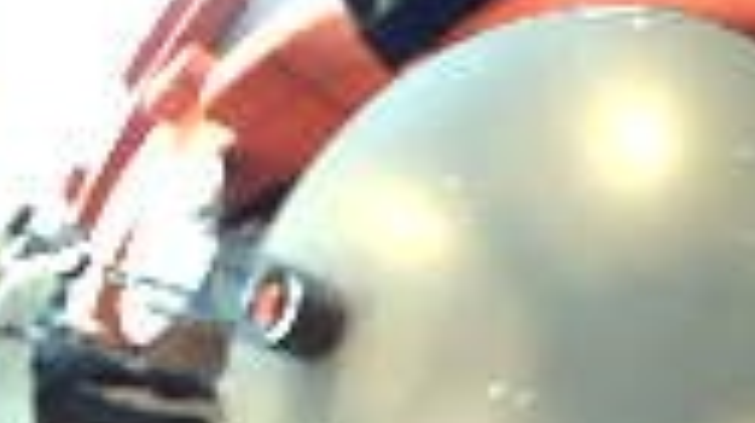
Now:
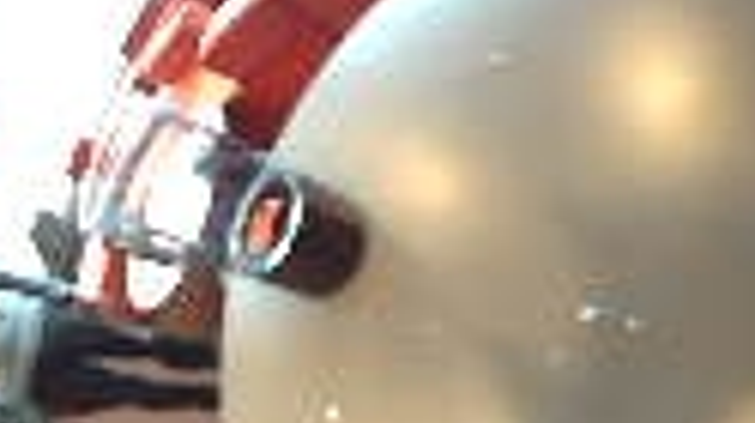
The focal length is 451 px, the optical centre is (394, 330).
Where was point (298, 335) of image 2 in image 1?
[290, 390]
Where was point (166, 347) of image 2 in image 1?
[156, 377]
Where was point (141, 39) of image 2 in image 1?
[141, 70]
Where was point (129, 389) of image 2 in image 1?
[122, 417]
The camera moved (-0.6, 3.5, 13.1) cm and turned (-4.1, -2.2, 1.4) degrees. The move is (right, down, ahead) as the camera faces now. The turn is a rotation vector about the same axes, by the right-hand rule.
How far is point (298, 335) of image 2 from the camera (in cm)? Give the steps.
Match in image 1: (290, 390)
Lens distortion: small
Without the rotation = (290, 390) rotated by (4.1, 2.2, -1.4) degrees = (310, 359)
Disparity in y = 359 - 335 = 24 px
Pixels from centre = 359 - 330 = 29 px
Depth = (focal length · move down - pixels from centre · move ahead) / disparity = (451 · 3.5 - 29 · 13.1) / 24 = (1578.5 - 379.9) / 24 = 1198.6 / 24 = 49.9 cm
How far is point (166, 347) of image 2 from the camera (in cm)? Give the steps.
Match in image 1: (156, 377)
Lens distortion: too large to triangulate
Depth by eye ≈ 163.4 cm
